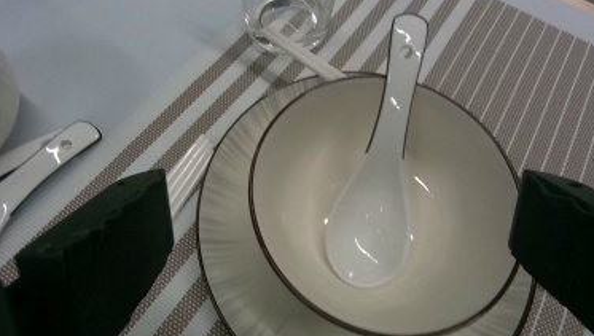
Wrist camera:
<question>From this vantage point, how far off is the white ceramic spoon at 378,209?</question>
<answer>approximately 7 in</answer>
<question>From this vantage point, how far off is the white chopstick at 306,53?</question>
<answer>approximately 9 in</answer>
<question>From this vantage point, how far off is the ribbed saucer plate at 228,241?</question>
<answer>approximately 7 in</answer>
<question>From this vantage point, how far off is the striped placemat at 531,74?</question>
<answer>approximately 10 in</answer>
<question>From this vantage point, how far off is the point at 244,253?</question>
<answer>approximately 8 in</answer>
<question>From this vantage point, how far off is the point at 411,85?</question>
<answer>approximately 6 in</answer>
